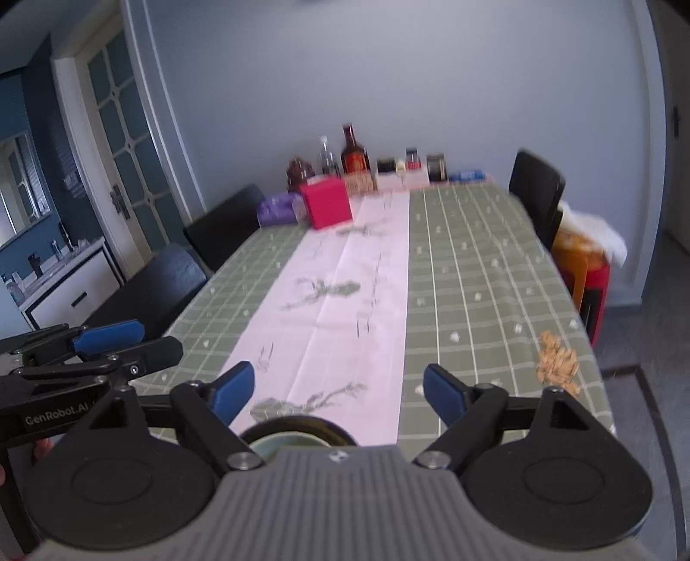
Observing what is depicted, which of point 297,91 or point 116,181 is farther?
point 116,181

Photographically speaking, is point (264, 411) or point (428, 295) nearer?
point (264, 411)

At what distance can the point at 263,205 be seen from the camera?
39.60 inches

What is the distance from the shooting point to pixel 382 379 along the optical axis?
1.358 ft

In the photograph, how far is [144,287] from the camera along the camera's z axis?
66.2cm

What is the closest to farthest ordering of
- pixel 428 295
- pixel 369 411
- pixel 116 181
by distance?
1. pixel 369 411
2. pixel 428 295
3. pixel 116 181

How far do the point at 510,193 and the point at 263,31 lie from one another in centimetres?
105.3

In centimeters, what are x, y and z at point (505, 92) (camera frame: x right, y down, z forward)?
(57.3, -68.8, 85.8)

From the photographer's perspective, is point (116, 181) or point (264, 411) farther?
point (116, 181)

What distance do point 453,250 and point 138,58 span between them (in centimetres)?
157.0

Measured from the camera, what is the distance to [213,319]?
0.636 metres

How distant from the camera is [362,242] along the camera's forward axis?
2.527 feet

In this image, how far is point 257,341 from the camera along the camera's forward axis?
1.785ft

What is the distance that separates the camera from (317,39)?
893 mm

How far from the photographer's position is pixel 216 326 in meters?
0.610

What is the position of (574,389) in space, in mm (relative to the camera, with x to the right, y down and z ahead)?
(287, 121, 306)

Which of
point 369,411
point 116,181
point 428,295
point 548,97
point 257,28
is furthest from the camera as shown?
point 116,181

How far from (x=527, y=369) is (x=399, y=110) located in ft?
3.186

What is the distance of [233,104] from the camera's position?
1090 millimetres

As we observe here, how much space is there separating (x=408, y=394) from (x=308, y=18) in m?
1.212

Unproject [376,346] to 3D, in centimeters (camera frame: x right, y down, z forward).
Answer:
(5.3, 8.1, 47.0)

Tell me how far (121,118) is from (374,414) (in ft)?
6.420

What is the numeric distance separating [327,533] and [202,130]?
147.9 centimetres
